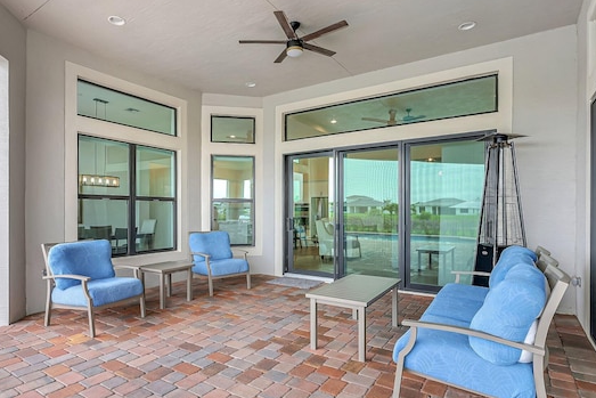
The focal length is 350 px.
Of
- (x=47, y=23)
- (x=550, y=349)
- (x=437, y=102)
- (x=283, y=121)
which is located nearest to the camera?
(x=550, y=349)

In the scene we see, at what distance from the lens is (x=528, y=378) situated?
71.4 inches

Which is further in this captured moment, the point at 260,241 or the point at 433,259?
the point at 260,241

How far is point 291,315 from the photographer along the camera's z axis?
396 cm

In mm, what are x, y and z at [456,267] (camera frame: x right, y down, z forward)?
(2127, 934, 4925)

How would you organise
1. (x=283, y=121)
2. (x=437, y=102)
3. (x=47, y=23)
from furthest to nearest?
(x=283, y=121), (x=437, y=102), (x=47, y=23)

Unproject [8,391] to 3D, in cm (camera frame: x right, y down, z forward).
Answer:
(-193, 128, 218)

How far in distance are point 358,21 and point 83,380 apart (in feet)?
13.7

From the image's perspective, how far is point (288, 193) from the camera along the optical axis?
20.5ft

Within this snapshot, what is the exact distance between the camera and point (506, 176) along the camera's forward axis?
454cm

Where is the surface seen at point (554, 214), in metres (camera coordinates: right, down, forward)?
(2.92, 0.19, 4.27)

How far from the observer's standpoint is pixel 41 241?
155 inches

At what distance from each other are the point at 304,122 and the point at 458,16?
2.77m

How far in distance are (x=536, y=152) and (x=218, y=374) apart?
426cm

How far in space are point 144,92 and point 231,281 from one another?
128 inches

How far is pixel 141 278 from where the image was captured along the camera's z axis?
4012 millimetres

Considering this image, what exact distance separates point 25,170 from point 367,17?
4104 mm

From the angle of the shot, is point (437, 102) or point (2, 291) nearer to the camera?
point (2, 291)

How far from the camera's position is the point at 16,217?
141 inches

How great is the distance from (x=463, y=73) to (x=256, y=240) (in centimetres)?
402

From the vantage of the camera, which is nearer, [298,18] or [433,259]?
[298,18]

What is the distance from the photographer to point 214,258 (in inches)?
212

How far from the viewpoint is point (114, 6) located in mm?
3489
